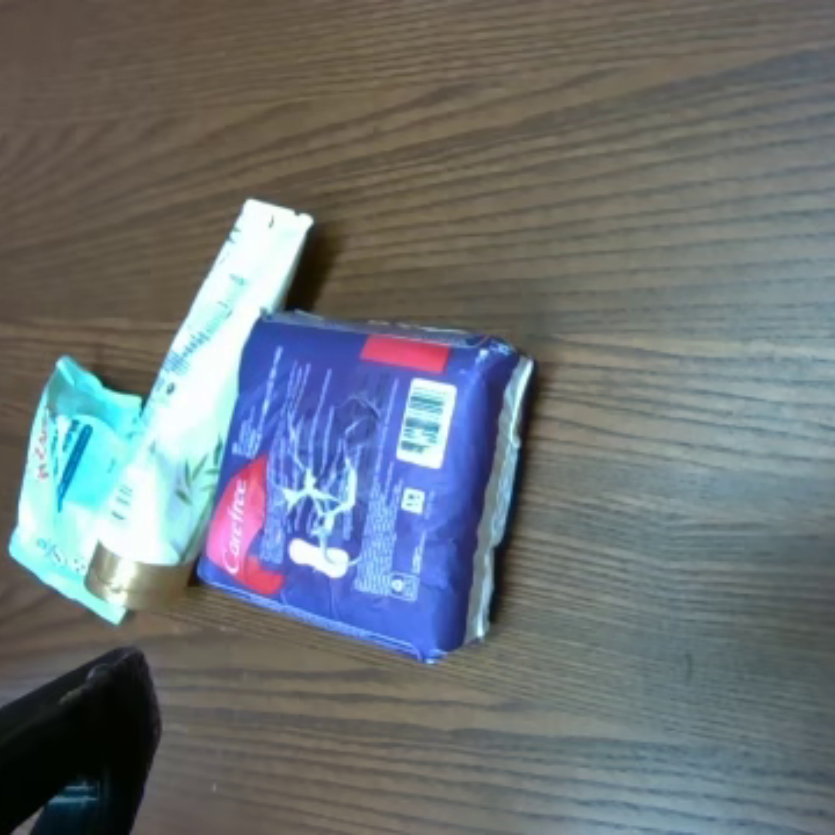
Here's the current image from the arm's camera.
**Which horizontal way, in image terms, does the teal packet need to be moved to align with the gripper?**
right

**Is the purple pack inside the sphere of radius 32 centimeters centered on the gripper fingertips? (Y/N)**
Y

